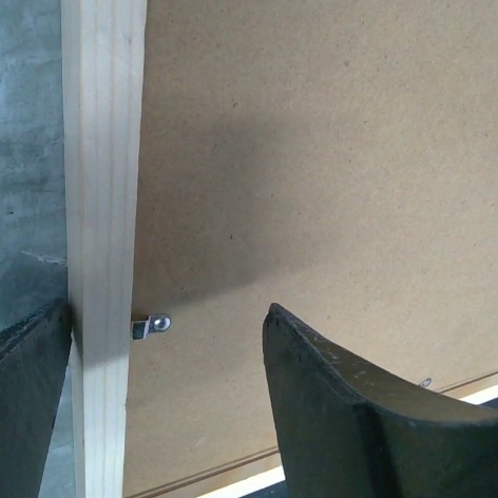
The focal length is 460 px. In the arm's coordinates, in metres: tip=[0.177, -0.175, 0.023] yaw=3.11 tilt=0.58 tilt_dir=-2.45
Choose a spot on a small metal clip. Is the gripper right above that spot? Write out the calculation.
Small metal clip: at (151, 325)
Spot straight below the gripper: (154, 292)
Offset right in the picture ≈ -0.002 m
Offset up in the picture ≈ -0.013 m
Picture right, in the arm's axes = (cos(yaw), sin(yaw)) = (cos(3.11), sin(3.11)) = (-1.000, 0.032)
Picture up, in the arm's axes = (-sin(yaw), cos(yaw)) = (-0.032, -1.000)
Move = offset right × picture right + offset up × picture up = -0.002 × (-1.000, 0.032) + (-0.013) × (-0.032, -1.000) = (0.002, 0.013) m
Target = tip + move = (0.177, -0.175) + (0.002, 0.013) = (0.179, -0.162) m
Length of the move = √(0.002² + 0.013²) = 0.013 m
Lined up (within 0.02 m)? 0.013 < 0.02, so yes
